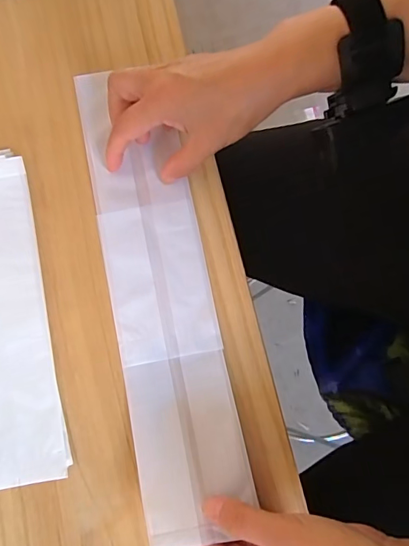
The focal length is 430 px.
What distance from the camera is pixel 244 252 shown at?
44.0cm

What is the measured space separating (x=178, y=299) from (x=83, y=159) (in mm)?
146

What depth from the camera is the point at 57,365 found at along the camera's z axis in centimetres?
30.9

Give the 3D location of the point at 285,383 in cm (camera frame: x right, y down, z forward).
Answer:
(15.2, 22.9, 86.6)

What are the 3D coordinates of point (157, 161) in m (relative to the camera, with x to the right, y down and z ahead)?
(-0.043, -0.090, 0.363)

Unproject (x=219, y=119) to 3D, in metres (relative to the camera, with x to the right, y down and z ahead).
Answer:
(0.006, -0.098, 0.292)

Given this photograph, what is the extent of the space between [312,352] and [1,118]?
0.359 metres

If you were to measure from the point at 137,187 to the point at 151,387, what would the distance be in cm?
16.3

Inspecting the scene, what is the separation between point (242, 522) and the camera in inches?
9.61

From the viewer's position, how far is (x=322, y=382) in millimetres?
425

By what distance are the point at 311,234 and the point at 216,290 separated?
0.451ft

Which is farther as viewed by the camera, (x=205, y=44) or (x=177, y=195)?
(x=205, y=44)

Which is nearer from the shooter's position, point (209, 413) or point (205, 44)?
point (209, 413)

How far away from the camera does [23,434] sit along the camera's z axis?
0.949 ft

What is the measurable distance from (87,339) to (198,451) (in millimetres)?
117

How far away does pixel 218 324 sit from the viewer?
333mm

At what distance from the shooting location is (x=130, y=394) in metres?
0.312

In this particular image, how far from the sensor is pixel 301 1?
1.077 metres

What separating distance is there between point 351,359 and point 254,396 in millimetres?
142

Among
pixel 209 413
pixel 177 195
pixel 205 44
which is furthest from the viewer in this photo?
pixel 205 44

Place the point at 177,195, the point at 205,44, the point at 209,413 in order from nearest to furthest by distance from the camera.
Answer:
the point at 209,413 → the point at 177,195 → the point at 205,44

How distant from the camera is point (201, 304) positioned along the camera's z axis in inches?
13.25
